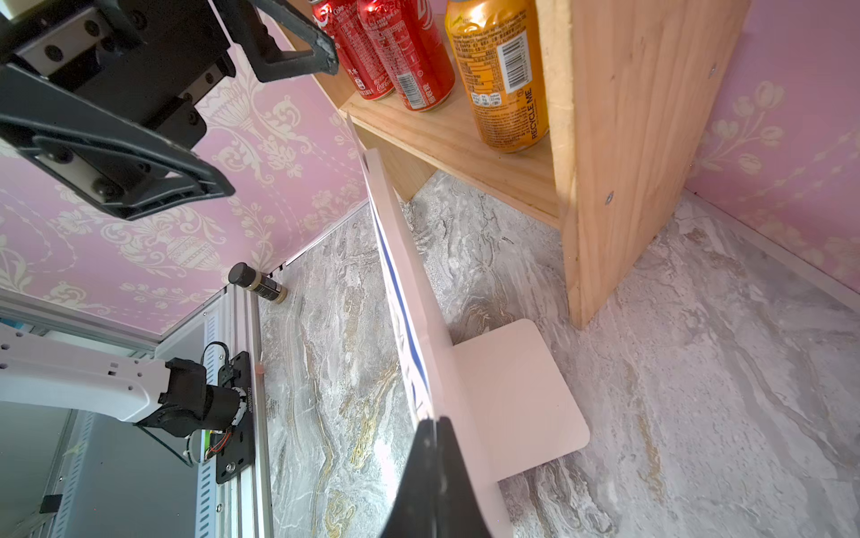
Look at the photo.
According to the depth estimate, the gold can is 18.2 centimeters from the camera.
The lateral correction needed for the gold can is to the right.
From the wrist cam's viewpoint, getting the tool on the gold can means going up.
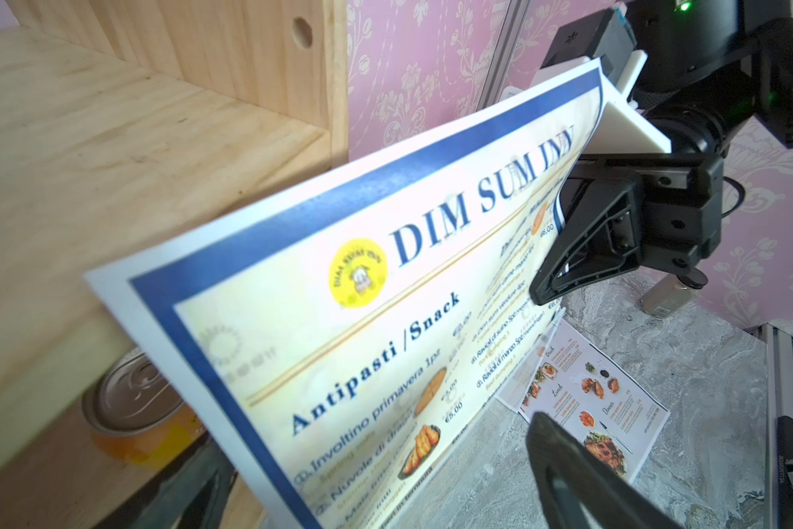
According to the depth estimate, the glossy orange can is 13.5 centimeters from the camera.
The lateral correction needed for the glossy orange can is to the left.
